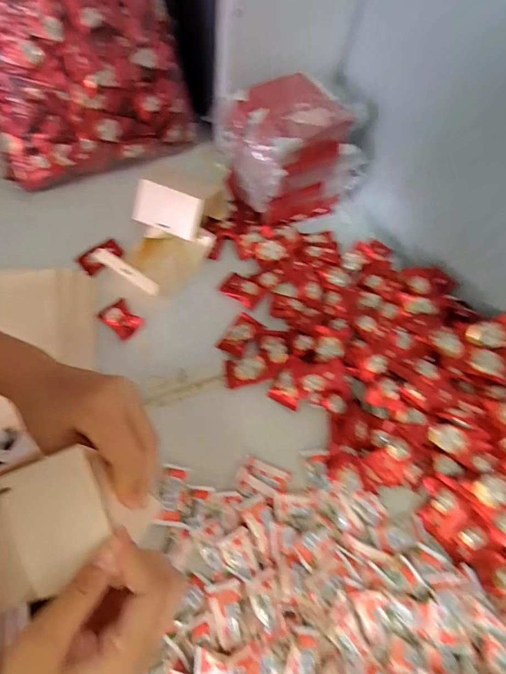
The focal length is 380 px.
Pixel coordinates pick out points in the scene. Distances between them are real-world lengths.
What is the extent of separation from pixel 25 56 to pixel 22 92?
0.185 feet

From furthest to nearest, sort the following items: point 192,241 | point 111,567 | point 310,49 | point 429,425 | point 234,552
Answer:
point 310,49, point 192,241, point 429,425, point 234,552, point 111,567

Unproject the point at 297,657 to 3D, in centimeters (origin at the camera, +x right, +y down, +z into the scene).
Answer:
(4.9, 35.5, 42.3)

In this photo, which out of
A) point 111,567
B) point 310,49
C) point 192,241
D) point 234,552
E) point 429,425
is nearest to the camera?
point 111,567

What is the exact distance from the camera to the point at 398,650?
0.459 meters

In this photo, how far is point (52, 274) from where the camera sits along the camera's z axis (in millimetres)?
627

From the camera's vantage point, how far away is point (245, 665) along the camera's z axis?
0.413 meters

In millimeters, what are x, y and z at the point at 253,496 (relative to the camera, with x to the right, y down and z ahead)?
(1, 212, 503)

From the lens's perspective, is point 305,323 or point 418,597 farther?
point 305,323

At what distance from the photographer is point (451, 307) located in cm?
64.5

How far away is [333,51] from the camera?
99.9cm

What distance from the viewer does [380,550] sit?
510 mm

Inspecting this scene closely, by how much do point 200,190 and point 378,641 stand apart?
28.67 inches

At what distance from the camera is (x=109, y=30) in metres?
0.604

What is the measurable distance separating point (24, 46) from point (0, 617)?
2.403 ft

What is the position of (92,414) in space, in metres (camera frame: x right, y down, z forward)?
(-0.098, 0.048, 0.229)

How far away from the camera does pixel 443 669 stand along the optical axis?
44.5 cm

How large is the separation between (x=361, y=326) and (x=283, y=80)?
0.463 m

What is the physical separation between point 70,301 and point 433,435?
0.631 metres

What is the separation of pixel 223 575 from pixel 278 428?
0.207 meters

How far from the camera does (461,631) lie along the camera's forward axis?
1.531ft

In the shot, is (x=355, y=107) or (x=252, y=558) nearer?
(x=252, y=558)

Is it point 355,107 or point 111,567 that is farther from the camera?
point 355,107
